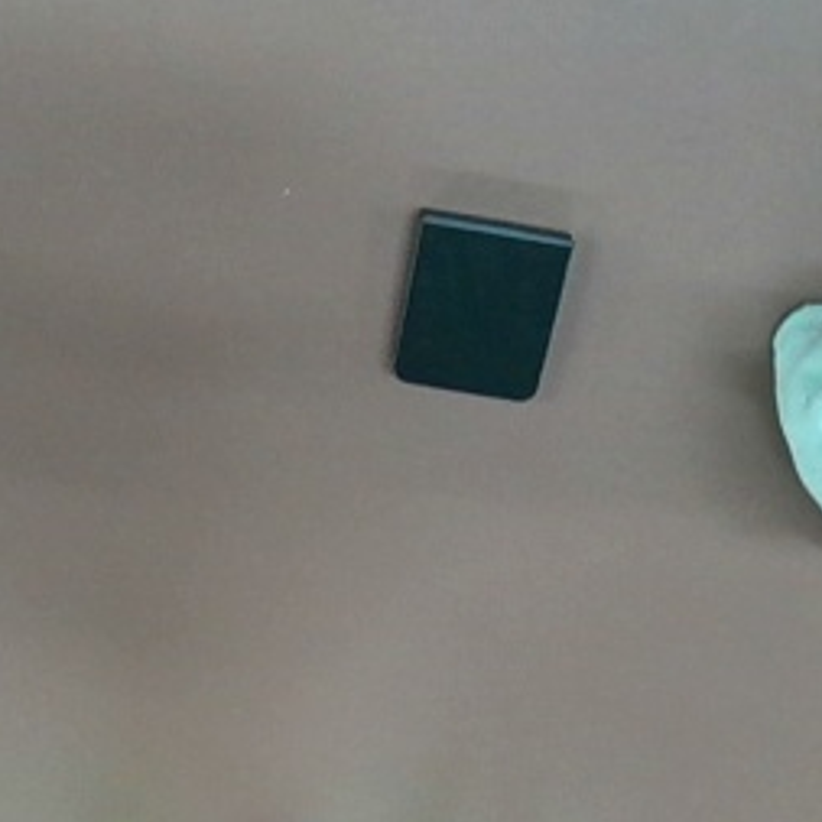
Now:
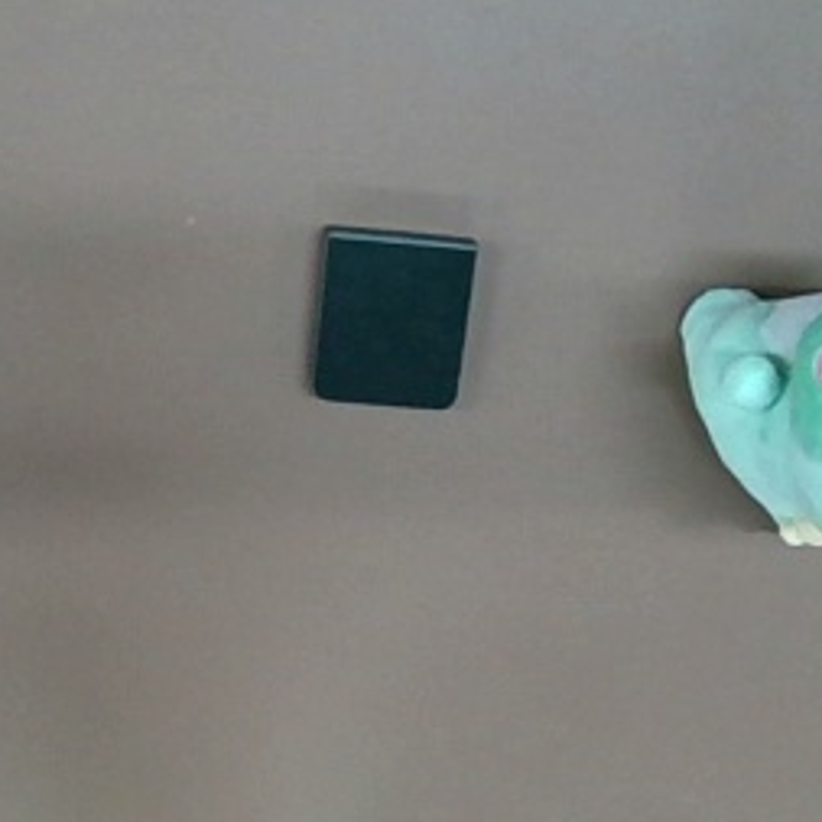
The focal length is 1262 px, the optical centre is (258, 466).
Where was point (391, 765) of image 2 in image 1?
[436, 735]
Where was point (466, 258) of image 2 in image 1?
[561, 253]
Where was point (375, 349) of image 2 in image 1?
[459, 336]
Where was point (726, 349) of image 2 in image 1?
[816, 373]
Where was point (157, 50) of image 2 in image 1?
[266, 18]
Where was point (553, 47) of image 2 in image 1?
[673, 43]
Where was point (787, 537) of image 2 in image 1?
out of view
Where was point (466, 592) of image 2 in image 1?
[527, 579]
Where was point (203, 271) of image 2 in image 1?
[293, 242]
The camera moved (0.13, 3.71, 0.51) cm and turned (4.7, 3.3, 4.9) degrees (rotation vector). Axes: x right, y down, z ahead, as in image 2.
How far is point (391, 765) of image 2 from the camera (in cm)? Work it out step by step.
Same point in image 1: (436, 735)
Lens distortion: small
Corrected for the turn = (436, 735) rotated by (-4.7, -3.3, -4.9) degrees = (392, 830)
Shift in y = 830 − 765 = 65 px
Pixels from centre = 830 − 466 = 364 px
Depth = (focal length × move down − pixels from centre × move ahead) ÷ shift = (1262 × 3.71 − 364 × 0.51) ÷ 65 = (4682.02 − 185.64) ÷ 65 = 4496.38 ÷ 65 = 69.2 cm
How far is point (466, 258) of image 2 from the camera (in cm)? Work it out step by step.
Same point in image 1: (561, 253)
Lens distortion: small
Corrected for the turn = (561, 253) rotated by (-4.7, -3.3, -4.9) degrees = (468, 339)
Shift in y = 339 − 258 = 81 px
Pixels from centre = 339 − 466 = -127 px
Depth = (focal length × move down − pixels from centre × move ahead) ÷ shift = (1262 × 3.71 − (-127) × 0.51) ÷ 81 = (4682.02 − (-64.77)) ÷ 81 = 4746.79 ÷ 81 = 58.6 cm
